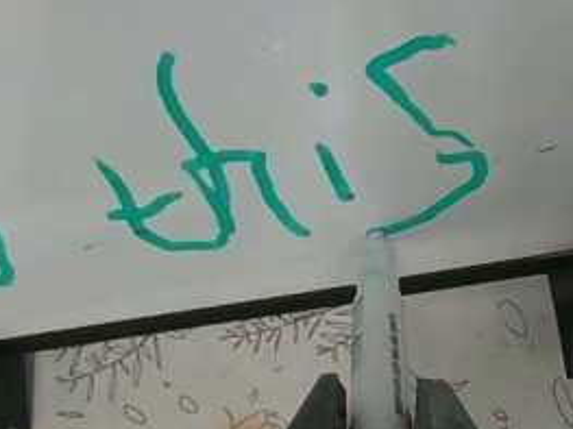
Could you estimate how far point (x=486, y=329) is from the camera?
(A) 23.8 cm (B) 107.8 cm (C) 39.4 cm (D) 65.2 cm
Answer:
(A)
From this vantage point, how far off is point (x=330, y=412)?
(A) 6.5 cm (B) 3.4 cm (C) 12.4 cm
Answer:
(C)
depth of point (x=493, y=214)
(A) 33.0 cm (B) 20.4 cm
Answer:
(B)
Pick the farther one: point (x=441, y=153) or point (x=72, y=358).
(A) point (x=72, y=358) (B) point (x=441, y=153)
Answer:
(A)
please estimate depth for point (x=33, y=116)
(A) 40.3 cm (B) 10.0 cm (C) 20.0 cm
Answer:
(C)
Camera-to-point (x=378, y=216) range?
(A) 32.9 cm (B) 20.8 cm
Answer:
(B)
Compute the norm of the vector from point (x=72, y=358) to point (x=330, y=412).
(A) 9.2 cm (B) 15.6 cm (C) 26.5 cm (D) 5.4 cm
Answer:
(B)
